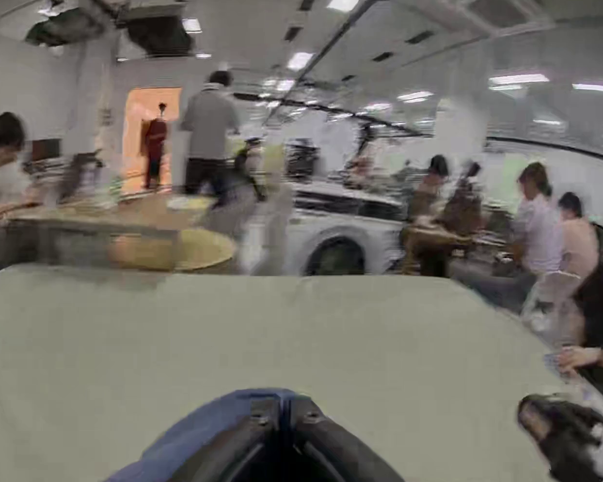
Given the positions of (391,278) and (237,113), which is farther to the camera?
(237,113)

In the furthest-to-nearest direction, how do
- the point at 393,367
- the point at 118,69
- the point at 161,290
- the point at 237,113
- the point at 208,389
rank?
1. the point at 118,69
2. the point at 237,113
3. the point at 161,290
4. the point at 393,367
5. the point at 208,389

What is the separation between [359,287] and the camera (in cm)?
97.8

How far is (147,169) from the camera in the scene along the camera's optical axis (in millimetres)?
4012

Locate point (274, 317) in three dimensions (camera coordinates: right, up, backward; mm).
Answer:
(-69, -197, -696)

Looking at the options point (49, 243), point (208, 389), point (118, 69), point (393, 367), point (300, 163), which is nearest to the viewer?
point (208, 389)

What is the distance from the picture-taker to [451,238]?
139.7 centimetres

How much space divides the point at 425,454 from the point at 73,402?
0.599 metres

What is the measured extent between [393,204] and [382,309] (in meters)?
0.678

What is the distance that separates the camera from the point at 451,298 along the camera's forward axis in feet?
3.283

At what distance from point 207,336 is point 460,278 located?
4.680 ft

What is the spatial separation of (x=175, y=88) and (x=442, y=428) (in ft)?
21.268

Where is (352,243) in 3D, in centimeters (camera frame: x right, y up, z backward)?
(25.1, -1.2, -135.8)

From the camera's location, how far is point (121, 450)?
0.251 metres

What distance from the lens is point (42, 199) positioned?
0.750m

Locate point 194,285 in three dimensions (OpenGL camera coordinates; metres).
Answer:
(-0.331, -0.132, -0.804)

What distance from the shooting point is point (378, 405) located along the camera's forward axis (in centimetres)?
44.0

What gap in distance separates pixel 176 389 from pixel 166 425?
0.081m

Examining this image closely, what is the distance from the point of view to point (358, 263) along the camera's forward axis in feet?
4.652

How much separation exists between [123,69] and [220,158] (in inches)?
183.18

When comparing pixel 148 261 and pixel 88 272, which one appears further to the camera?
pixel 148 261

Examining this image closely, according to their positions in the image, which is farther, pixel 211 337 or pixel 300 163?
pixel 300 163

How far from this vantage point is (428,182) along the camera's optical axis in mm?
2293
